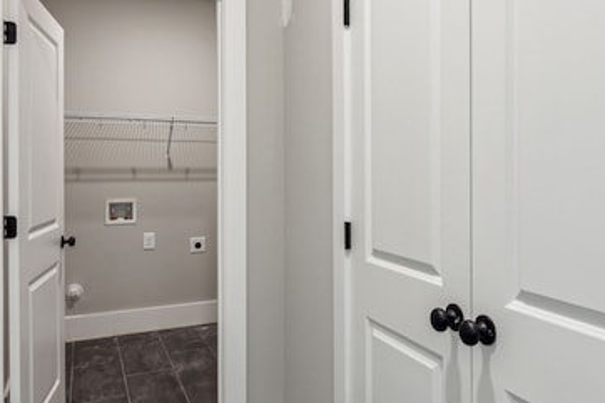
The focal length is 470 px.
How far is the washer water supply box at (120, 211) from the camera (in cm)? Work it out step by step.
Endpoints: (105, 211), (136, 211)
True size ≈ 24.1 cm
Apparent size = 136 - 105 = 31 px
Depth = focal length · true size / apparent size = 470 · 24.1 / 31 = 365.4 cm
